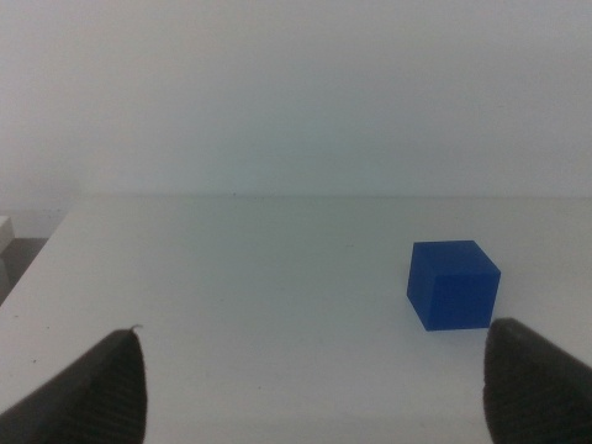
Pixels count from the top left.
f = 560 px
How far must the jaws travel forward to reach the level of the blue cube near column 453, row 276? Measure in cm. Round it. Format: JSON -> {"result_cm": 27}
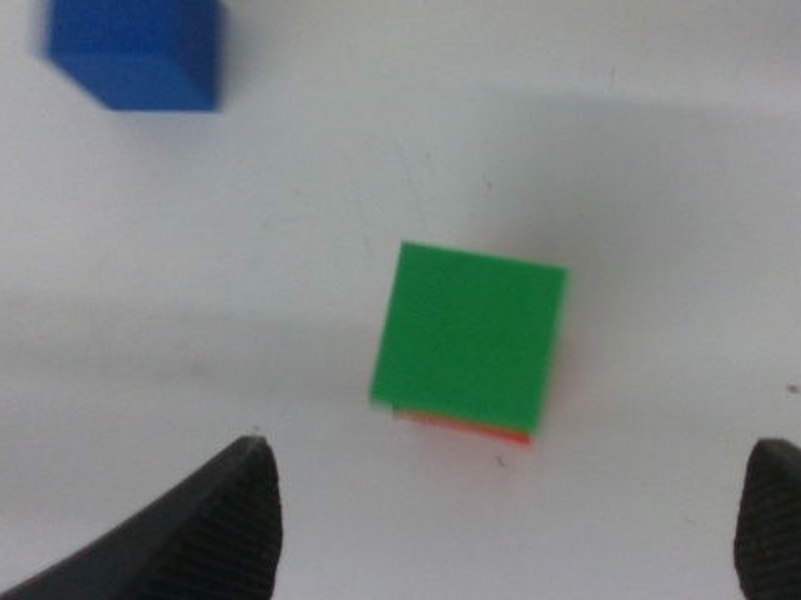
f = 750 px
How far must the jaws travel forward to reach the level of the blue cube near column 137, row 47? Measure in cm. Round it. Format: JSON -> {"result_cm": 20}
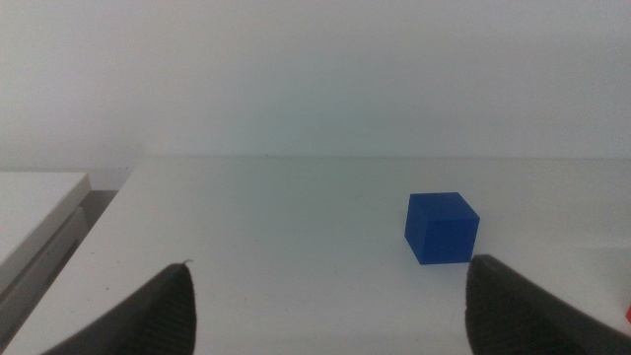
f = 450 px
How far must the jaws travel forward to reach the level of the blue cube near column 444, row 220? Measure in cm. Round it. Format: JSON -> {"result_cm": 27}
